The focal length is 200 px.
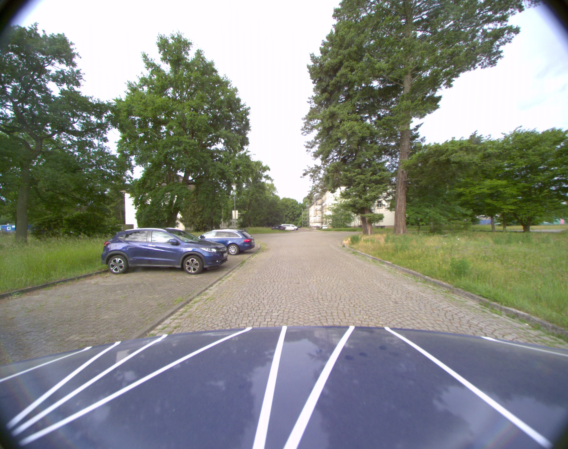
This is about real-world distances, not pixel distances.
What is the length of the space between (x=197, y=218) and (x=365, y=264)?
43.5 m

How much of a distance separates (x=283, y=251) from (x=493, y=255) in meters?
9.77

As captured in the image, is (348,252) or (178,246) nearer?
(178,246)

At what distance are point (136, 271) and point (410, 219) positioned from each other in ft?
62.2

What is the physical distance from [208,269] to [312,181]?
18057 millimetres

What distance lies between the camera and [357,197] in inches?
731

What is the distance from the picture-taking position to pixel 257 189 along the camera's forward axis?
209 feet

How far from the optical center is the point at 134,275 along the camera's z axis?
286 inches

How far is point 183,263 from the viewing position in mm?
6729

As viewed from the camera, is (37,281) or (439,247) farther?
(439,247)

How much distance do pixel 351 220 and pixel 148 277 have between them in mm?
44181

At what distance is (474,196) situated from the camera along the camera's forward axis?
75.6ft

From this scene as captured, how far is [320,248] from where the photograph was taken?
14248 millimetres

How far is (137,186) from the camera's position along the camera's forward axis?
27.5 m

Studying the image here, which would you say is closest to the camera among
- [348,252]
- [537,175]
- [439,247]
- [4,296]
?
[4,296]

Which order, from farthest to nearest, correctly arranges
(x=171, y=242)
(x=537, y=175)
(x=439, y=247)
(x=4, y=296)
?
(x=537, y=175) → (x=439, y=247) → (x=171, y=242) → (x=4, y=296)

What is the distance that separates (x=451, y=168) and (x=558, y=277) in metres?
11.6

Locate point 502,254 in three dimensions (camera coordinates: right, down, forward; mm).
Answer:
(7775, 990, 7128)

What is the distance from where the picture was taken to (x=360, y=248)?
12.8 m

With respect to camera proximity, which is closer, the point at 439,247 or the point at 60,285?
the point at 60,285

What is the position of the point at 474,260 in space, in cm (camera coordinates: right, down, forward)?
(621, 111, 654)

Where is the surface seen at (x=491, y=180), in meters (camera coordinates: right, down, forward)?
(23.50, -5.31, 22.73)

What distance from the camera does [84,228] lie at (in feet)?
76.8
